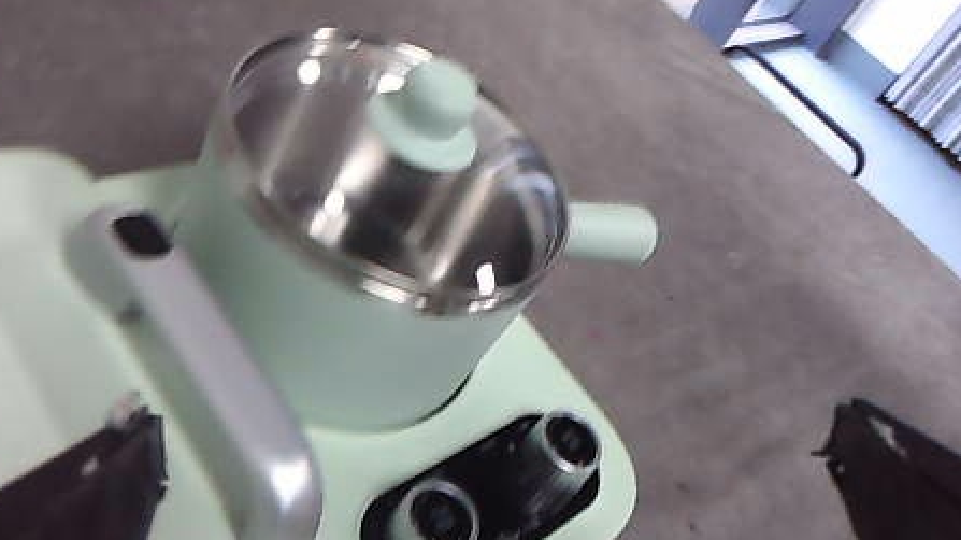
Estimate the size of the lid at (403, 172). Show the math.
Real size: about 15.3 cm
Opposite edges: (242, 65), (546, 268)
Size in the image = sqrt((546 - 242)^2 + (268 - 65)^2) = 366 px
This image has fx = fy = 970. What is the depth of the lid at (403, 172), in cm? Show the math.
Depth = focal length * real size / size in the image = 970 * 15.3 / 366 = 40.5 cm
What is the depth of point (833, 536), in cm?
58.8
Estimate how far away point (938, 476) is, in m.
0.098
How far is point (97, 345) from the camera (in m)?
0.346
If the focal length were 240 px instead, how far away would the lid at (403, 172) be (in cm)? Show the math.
Depth = focal length * real size / size in the image = 240 * 15.3 / 366 = 10.0 cm
